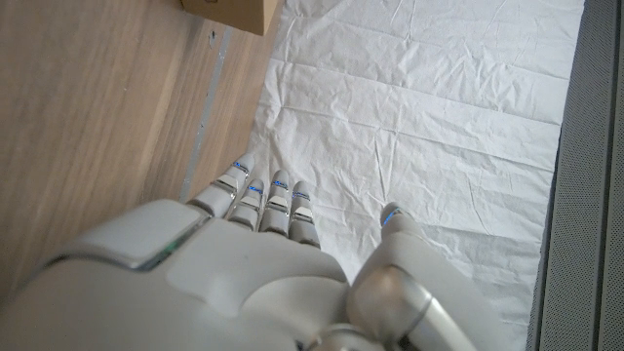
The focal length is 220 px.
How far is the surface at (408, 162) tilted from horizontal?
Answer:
89 degrees
